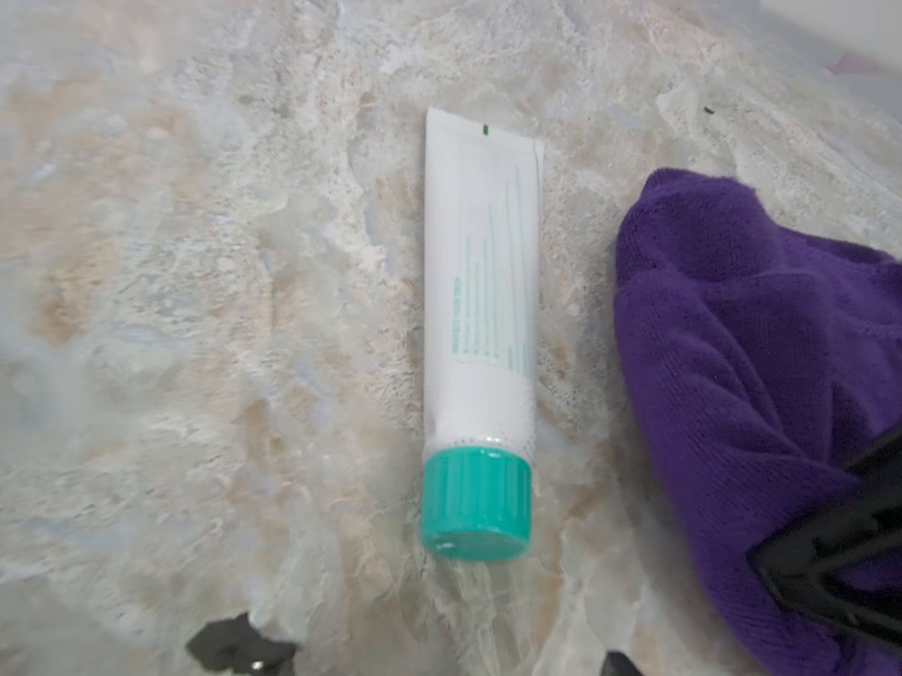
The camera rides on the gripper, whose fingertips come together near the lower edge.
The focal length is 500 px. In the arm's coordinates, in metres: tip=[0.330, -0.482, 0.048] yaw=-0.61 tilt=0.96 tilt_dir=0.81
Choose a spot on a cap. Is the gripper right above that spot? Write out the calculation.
Cap: pixel (477, 478)
Spot straight below the gripper: (430, 663)
Gap right in the image ≈ 0.006 m
Gap up in the image ≈ 0.035 m
Image right, in the arm's axes = (cos(yaw), sin(yaw)) = (cos(-0.61), sin(-0.61)) = (0.820, -0.573)
Image up, in the arm's axes = (-sin(yaw), cos(yaw)) = (0.573, 0.820)
Move = gap right × image right + gap up × image up = 0.006 × (0.820, -0.573) + 0.035 × (0.573, 0.820) = (0.025, 0.025) m
New position = tip + move = (0.330, -0.482) + (0.025, 0.025) = (0.355, -0.457) m
Distance to move = √(0.025² + 0.025²) = 0.035 m
Lined up (within 0.02 m)? 0.035 ≥ 0.02, so no
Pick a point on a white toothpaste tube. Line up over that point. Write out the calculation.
White toothpaste tube: pixel (482, 163)
Spot straight below the gripper: (430, 663)
Gap right in the image ≈ 0.013 m
Gap up in the image ≈ 0.146 m
Image right, in the arm's axes = (cos(yaw), sin(yaw)) = (cos(-0.61), sin(-0.61)) = (0.820, -0.573)
Image up, in the arm's axes = (-sin(yaw), cos(yaw)) = (0.573, 0.820)
Move = gap right × image right + gap up × image up = 0.013 × (0.820, -0.573) + 0.146 × (0.573, 0.820) = (0.094, 0.112) m
New position = tip + move = (0.330, -0.482) + (0.094, 0.112) = (0.424, -0.370) m
Distance to move = √(0.094² + 0.112²) = 0.146 m
Lined up before the move (within 0.02 m)? 0.146 ≥ 0.02, so no
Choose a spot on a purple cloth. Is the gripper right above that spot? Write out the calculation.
Purple cloth: pixel (789, 339)
Spot straight below the gripper: (430, 663)
Gap right in the image ≈ 0.098 m
Gap up in the image ≈ 0.077 m
Image right, in the arm's axes = (cos(yaw), sin(yaw)) = (cos(-0.61), sin(-0.61)) = (0.820, -0.573)
Image up, in the arm's axes = (-sin(yaw), cos(yaw)) = (0.573, 0.820)
Move = gap right × image right + gap up × image up = 0.098 × (0.820, -0.573) + 0.077 × (0.573, 0.820) = (0.124, 0.007) m
New position = tip + move = (0.330, -0.482) + (0.124, 0.007) = (0.454, -0.475) m
Distance to move = √(0.124² + 0.007²) = 0.124 m
Lined up (within 0.02 m)? 0.124 ≥ 0.02, so no
